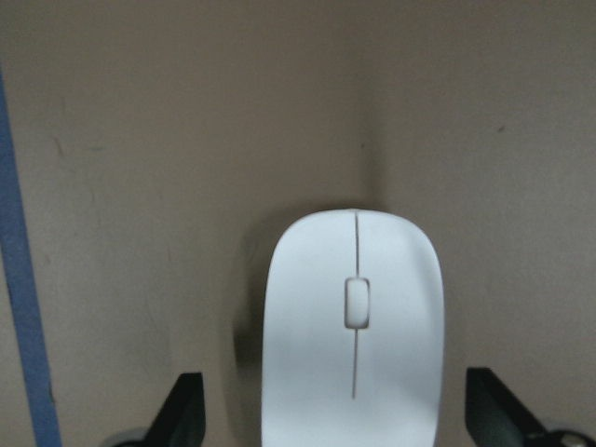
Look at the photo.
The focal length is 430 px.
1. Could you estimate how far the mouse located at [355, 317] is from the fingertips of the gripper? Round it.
Looks like 4 cm.
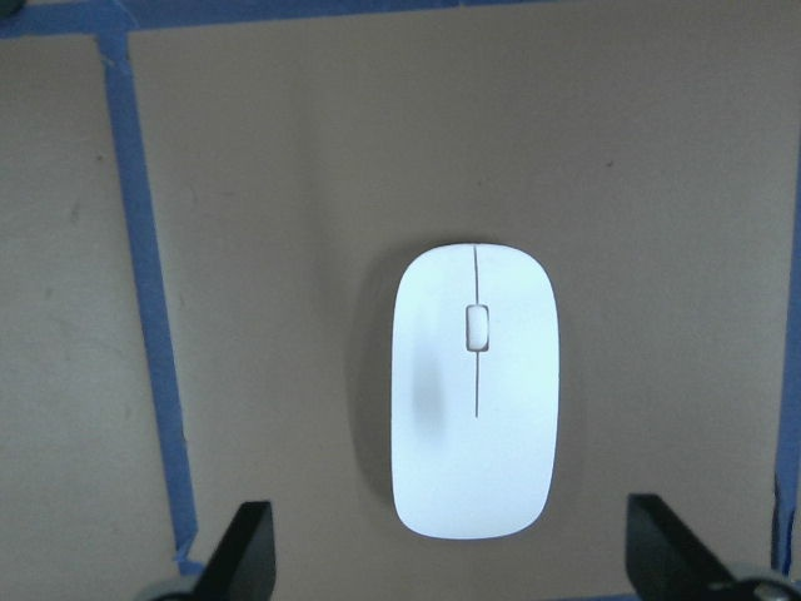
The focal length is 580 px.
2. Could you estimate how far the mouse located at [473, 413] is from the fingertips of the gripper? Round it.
Looks like 5 cm.
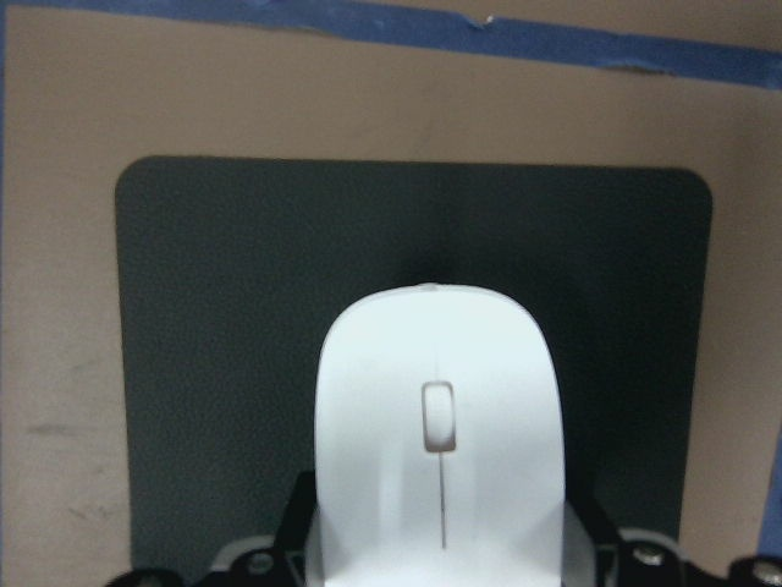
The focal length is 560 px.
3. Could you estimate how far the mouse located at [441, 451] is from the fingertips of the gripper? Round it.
Looks like 3 cm.
